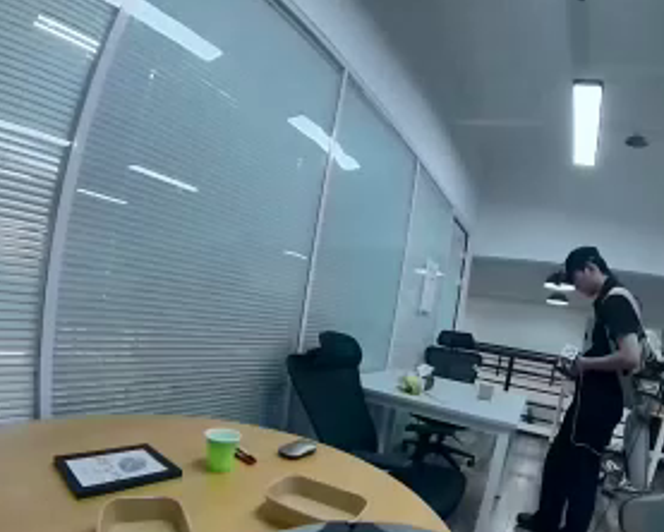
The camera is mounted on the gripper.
Q: Is pixel (63, 58) more than 200 centimeters from where the picture was taken?
A: nope
Q: Please report the distance between the lens and pixel (99, 281). Measure in centimetres.
A: 93.9 centimeters
Q: the depth at pixel (492, 216)? Measure in centimetres.
A: 441.9 centimeters
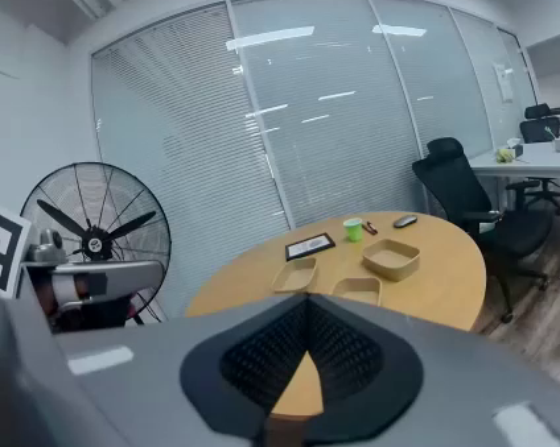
Q: Is pixel (233, 74) more than 60 centimeters from where the picture was taken?
A: yep
Q: Please report the distance between the lens and pixel (252, 293). Measure in centimetres.
A: 64.2 centimeters
Q: the depth at pixel (374, 100)? Measure in centimetres.
A: 111.6 centimeters
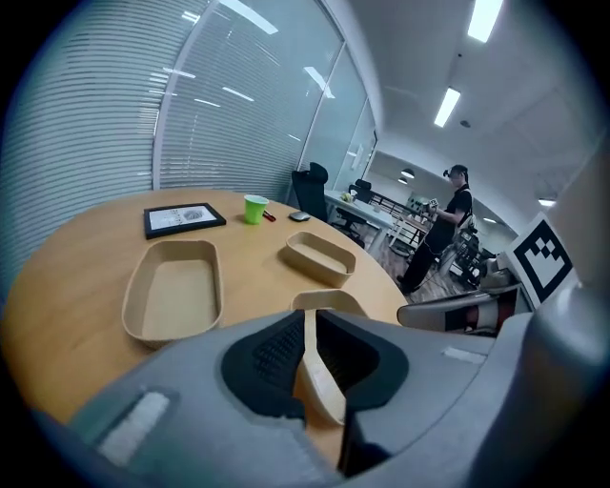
Q: Is pixel (368, 119) more than 400 centimeters from where the picture was taken?
A: nope
Q: Please report the distance between the lens and pixel (274, 303). Measure in centimetres.
A: 21.3 centimeters
Q: the depth at pixel (424, 310)? Measure in centimetres.
A: 11.7 centimeters
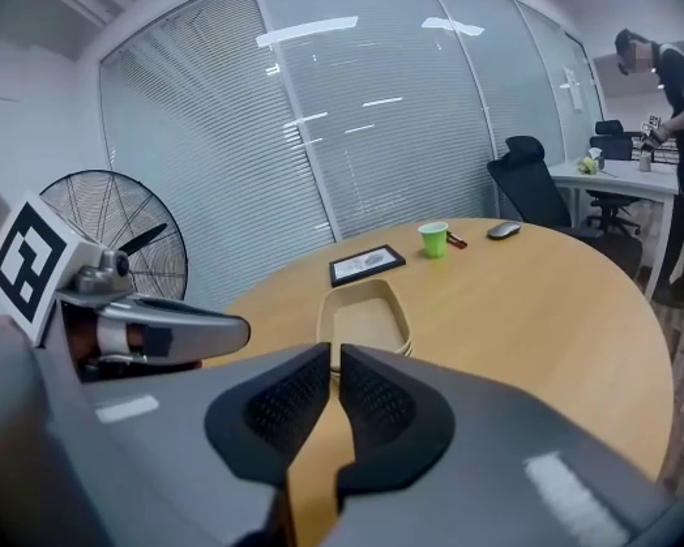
Q: Is pixel (298, 111) more than 41 centimeters from where the picture was taken?
A: yep
Q: Please report the distance between the lens and pixel (373, 240). Measure in centimetres.
A: 74.6 centimeters
Q: the depth at pixel (192, 357)? Measure in centimetres.
A: 10.7 centimeters
